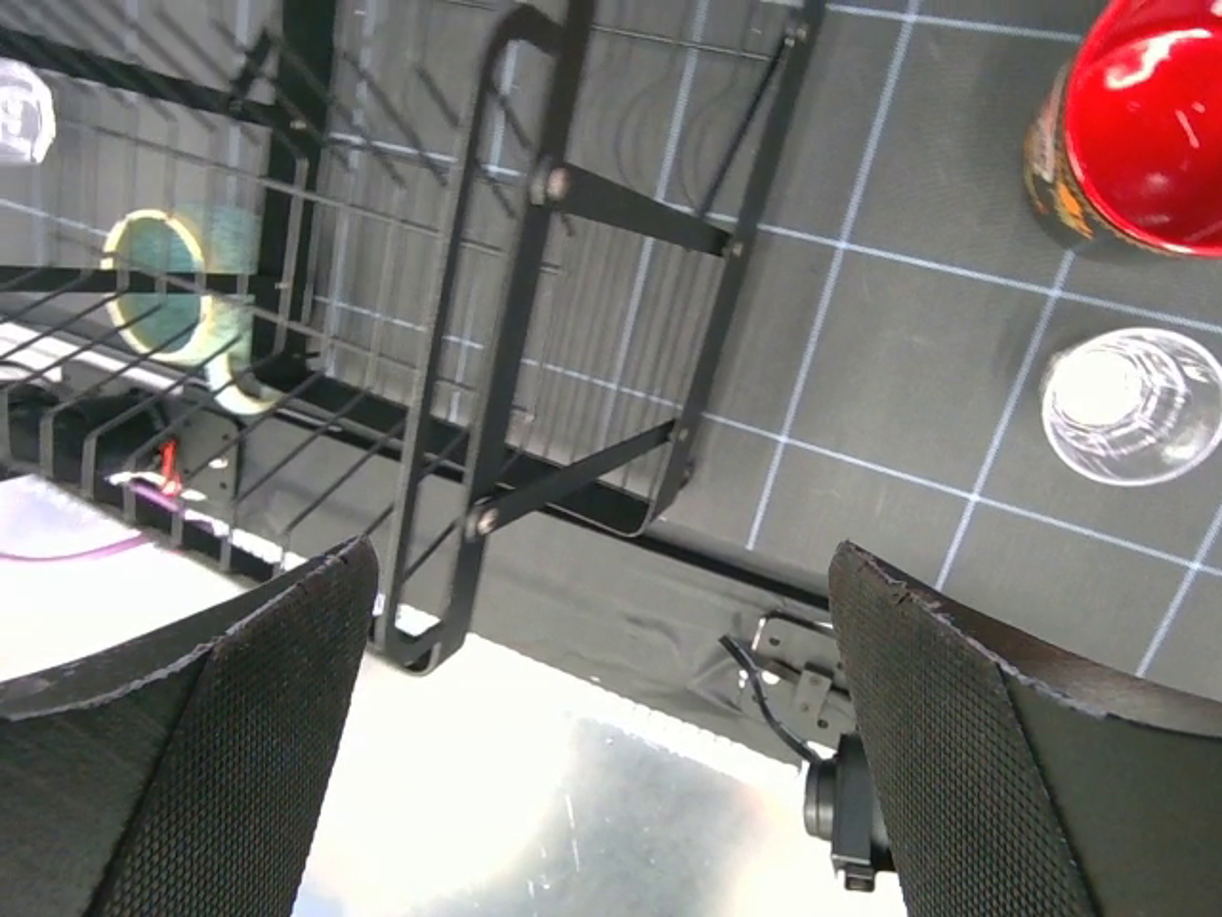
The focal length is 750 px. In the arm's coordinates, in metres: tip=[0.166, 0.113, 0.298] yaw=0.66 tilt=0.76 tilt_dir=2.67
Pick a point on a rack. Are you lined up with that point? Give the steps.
Rack: at (329, 239)
Going straight down, the gripper lands at: (806, 392)
Gap right in the picture ≈ -0.322 m
Gap up in the picture ≈ 0.089 m
Picture right, in the arm's axes = (cos(yaw), sin(yaw)) = (cos(0.66), sin(0.66)) = (0.790, 0.613)
Picture up, in the arm's axes = (-sin(yaw), cos(yaw)) = (-0.613, 0.790)
Move = gap right * picture right + gap up * picture up = -0.322 * (0.790, 0.613) + 0.089 * (-0.613, 0.790) = (-0.309, -0.127) m
New position = tip + move = (0.166, 0.113) + (-0.309, -0.127) = (-0.143, -0.014) m
Distance to move = sqrt((-0.309)^2 + (-0.127)^2) = 0.334 m
Lined up (within 0.02 m)? 0.334 >= 0.02, so no
